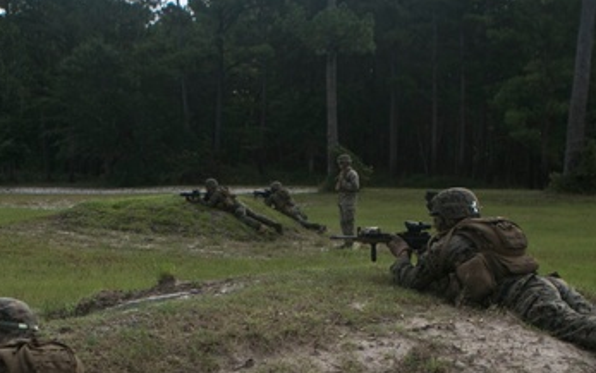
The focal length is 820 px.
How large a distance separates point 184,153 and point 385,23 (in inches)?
603

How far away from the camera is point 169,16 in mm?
59737

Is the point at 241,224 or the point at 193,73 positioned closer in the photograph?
the point at 241,224

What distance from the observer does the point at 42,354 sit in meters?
4.08

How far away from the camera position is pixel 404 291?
28.1 ft

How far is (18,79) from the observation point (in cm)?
5461

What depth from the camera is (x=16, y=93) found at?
54213 millimetres

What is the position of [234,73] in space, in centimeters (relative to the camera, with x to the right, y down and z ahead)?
(-439, -782, 5651)

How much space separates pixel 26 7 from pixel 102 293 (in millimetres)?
52714

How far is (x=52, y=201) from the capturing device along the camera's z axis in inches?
1216

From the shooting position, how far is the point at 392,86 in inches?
2071

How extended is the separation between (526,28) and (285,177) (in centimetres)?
1760

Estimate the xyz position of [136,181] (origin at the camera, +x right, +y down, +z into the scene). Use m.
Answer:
(-10.15, -0.32, 51.26)

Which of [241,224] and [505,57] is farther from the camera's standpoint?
[505,57]

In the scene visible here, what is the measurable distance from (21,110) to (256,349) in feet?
169

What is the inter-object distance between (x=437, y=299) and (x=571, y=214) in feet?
64.8

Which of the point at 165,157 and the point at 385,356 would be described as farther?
the point at 165,157

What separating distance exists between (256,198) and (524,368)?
18.1 metres

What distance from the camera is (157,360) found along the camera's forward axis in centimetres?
600

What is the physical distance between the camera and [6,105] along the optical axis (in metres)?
54.2

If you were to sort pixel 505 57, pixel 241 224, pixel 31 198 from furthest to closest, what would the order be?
pixel 505 57, pixel 31 198, pixel 241 224

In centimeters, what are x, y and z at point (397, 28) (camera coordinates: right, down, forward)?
(613, -976, 5105)

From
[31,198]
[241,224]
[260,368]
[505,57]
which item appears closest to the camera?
[260,368]
